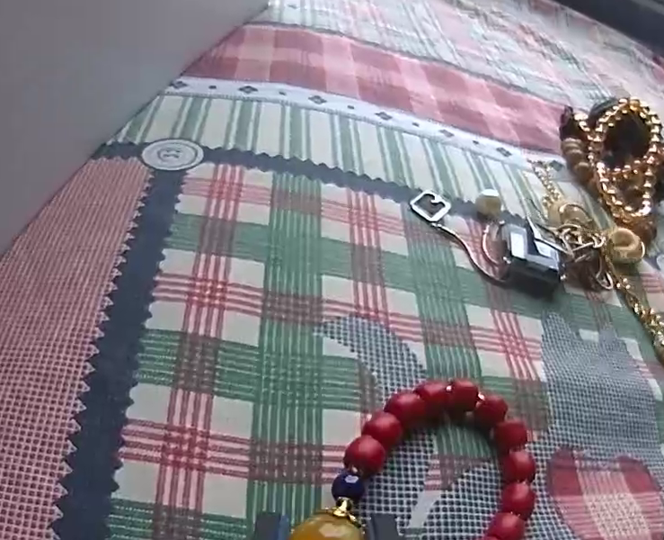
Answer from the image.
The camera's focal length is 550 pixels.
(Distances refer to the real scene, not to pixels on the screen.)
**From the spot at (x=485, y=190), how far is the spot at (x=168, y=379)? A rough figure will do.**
0.15 metres

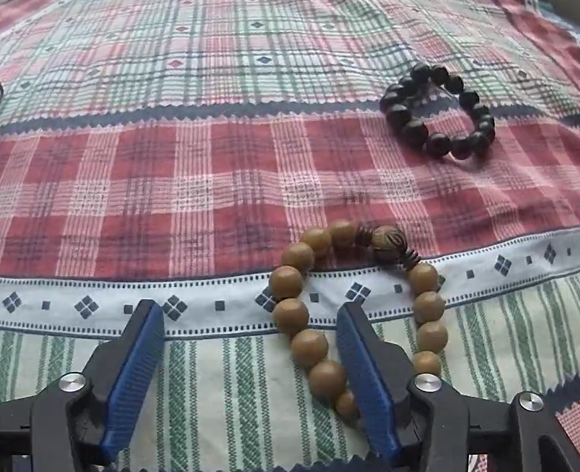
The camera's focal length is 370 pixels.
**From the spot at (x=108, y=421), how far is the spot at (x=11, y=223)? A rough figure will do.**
0.11 metres

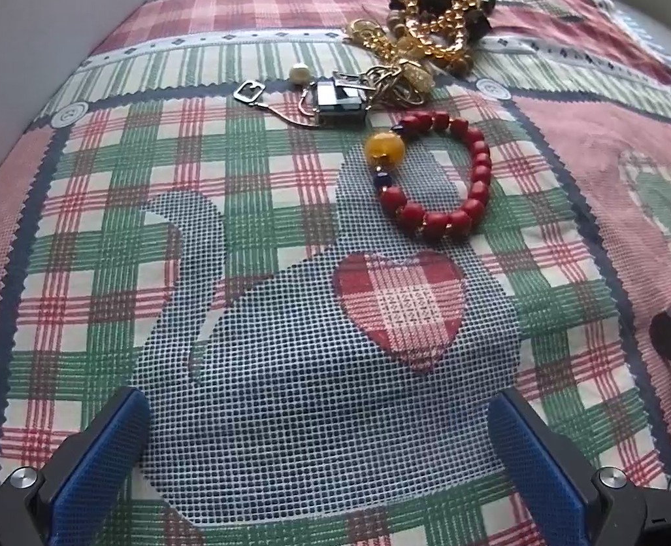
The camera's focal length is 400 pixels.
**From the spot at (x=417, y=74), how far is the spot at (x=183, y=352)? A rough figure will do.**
0.17 metres

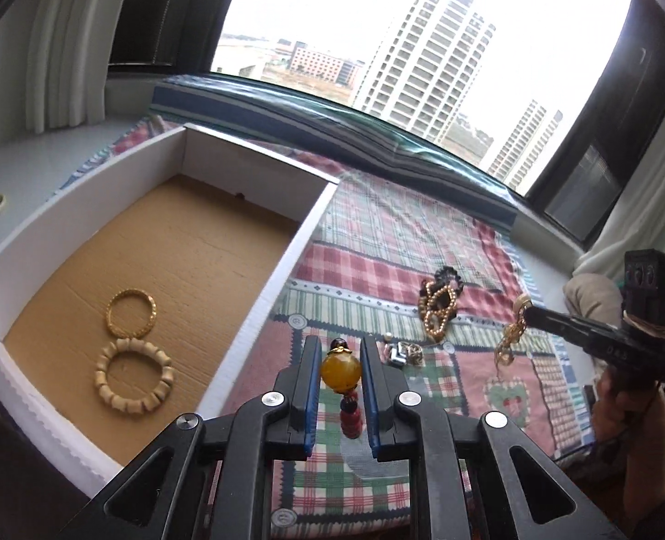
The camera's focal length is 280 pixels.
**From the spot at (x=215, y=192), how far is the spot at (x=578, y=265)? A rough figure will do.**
1.45 metres

